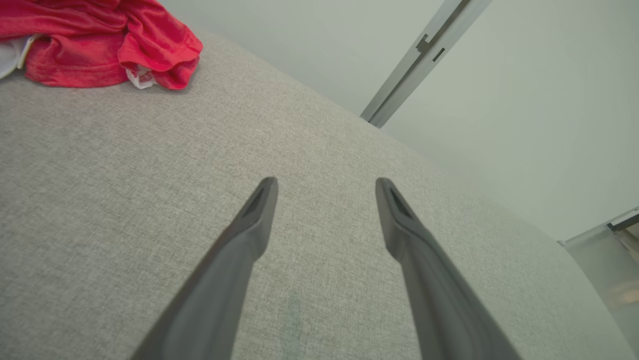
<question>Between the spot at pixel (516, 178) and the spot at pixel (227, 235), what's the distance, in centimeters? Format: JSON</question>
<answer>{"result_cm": 97.7}</answer>
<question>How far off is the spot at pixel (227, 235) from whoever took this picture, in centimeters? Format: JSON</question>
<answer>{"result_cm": 7.6}</answer>
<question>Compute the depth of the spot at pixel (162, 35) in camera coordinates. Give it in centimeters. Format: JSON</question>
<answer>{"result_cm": 22.3}</answer>
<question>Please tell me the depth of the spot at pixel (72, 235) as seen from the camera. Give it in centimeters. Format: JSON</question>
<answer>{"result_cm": 13.2}</answer>
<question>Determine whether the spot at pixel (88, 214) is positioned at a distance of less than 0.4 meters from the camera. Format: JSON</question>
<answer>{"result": true}</answer>
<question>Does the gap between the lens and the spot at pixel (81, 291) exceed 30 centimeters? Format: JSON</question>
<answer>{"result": false}</answer>
